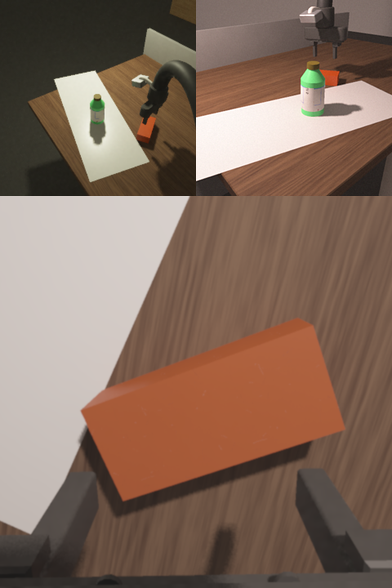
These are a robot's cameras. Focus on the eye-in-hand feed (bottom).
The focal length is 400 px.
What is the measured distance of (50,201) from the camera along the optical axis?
7.68 inches

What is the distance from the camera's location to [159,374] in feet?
0.650

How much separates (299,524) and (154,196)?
0.633 ft

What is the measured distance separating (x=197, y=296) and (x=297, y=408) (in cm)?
7.5

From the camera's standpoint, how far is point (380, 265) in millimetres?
194

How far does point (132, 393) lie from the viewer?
0.182m

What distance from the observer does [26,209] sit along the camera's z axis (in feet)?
0.646

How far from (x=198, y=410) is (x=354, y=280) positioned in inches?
3.93

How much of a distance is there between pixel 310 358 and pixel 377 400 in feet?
0.210

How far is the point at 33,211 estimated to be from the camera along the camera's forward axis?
197 mm

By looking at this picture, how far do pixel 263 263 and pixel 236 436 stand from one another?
86 millimetres

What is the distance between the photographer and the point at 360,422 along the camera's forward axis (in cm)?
21.6

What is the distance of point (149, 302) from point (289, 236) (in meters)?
0.076

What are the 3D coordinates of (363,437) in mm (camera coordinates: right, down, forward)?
(91, 25, 218)

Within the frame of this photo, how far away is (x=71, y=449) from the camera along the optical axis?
230mm

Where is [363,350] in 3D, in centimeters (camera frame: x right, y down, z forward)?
(8.6, -2.1, 20.5)

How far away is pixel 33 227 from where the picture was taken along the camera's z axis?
199 mm

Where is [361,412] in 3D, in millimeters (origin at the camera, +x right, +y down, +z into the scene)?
(88, 11, 214)
